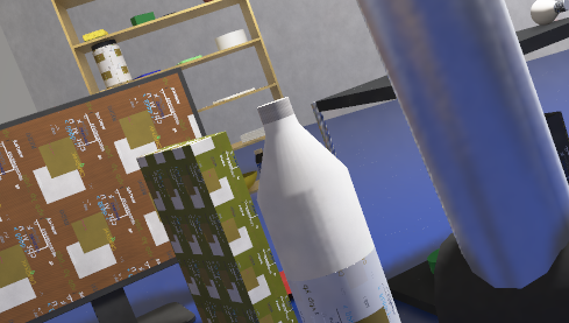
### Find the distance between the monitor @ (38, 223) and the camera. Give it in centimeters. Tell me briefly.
Approximately 118.3 cm.

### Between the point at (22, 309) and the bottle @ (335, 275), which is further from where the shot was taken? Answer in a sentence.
The point at (22, 309) is more distant.

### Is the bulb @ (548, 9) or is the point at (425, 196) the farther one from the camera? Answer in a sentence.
It's the point at (425, 196).

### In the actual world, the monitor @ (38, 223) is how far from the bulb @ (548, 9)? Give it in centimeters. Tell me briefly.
Close to 83.5 cm.

